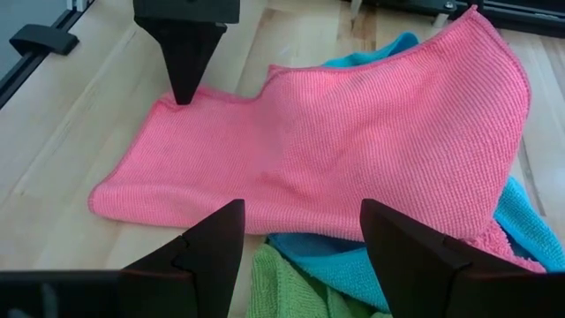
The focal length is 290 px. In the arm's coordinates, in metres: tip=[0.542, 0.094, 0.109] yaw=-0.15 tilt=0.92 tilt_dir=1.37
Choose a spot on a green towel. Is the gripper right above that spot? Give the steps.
Green towel: at (291, 295)
Where the gripper would land: (289, 259)
Gap right in the picture ≈ 0.000 m
Gap up in the picture ≈ -0.021 m
Picture right, in the arm's axes = (cos(yaw), sin(yaw)) = (cos(-0.15), sin(-0.15)) = (0.989, -0.149)
Picture up, in the arm's axes = (-sin(yaw), cos(yaw)) = (0.149, 0.989)
Move = gap right × picture right + gap up × picture up = 0.000 × (0.989, -0.149) + (-0.021) × (0.149, 0.989) = (-0.003, -0.021) m
Goal = tip + move = (0.542, 0.094) + (-0.003, -0.021) = (0.539, 0.073) m
Distance to move = √((-0.003)² + (-0.021)²) = 0.021 m
Lined up (within 0.02 m)? 0.021 ≥ 0.02, so no
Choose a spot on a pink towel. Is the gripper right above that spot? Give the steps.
Pink towel: at (393, 131)
Where the gripper would land: (289, 259)
Gap right in the picture ≈ 0.064 m
Gap up in the picture ≈ 0.070 m
Picture right, in the arm's axes = (cos(yaw), sin(yaw)) = (cos(-0.15), sin(-0.15)) = (0.989, -0.149)
Picture up, in the arm's axes = (-sin(yaw), cos(yaw)) = (0.149, 0.989)
Move = gap right × picture right + gap up × picture up = 0.064 × (0.989, -0.149) + 0.070 × (0.149, 0.989) = (0.074, 0.060) m
Goal = tip + move = (0.542, 0.094) + (0.074, 0.060) = (0.616, 0.154) m
Distance to move = √(0.074² + 0.060²) = 0.095 m
Lined up (within 0.02 m)? 0.095 ≥ 0.02, so no
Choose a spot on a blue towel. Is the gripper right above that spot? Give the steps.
Blue towel: at (330, 257)
Where the gripper would land: (289, 259)
Gap right in the picture ≈ 0.024 m
Gap up in the picture ≈ 0.000 m
Picture right, in the arm's axes = (cos(yaw), sin(yaw)) = (cos(-0.15), sin(-0.15)) = (0.989, -0.149)
Picture up, in the arm's axes = (-sin(yaw), cos(yaw)) = (0.149, 0.989)
Move = gap right × picture right + gap up × picture up = 0.024 × (0.989, -0.149) + 0.000 × (0.149, 0.989) = (0.024, -0.004) m
Goal = tip + move = (0.542, 0.094) + (0.024, -0.004) = (0.566, 0.090) m
Distance to move = √(0.024² + (-0.004)²) = 0.024 m
Lined up (within 0.02 m)? 0.024 ≥ 0.02, so no
